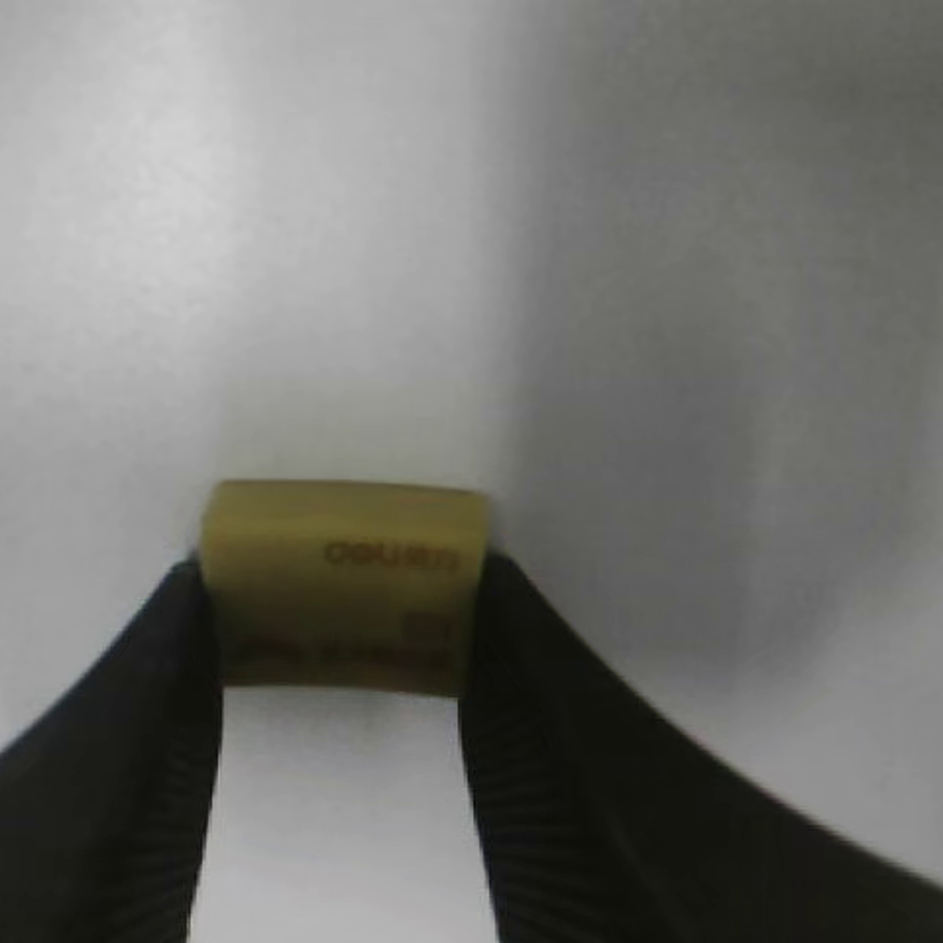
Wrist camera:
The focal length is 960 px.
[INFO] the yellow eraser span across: 0.030 m.
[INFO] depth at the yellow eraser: 0.105 m.
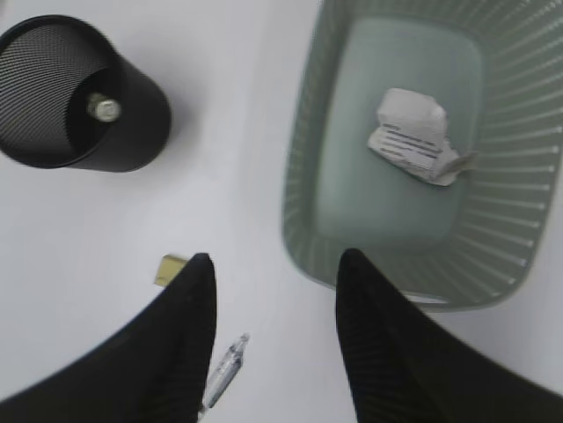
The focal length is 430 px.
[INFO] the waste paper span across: 0.050 m.
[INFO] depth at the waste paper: 0.303 m.
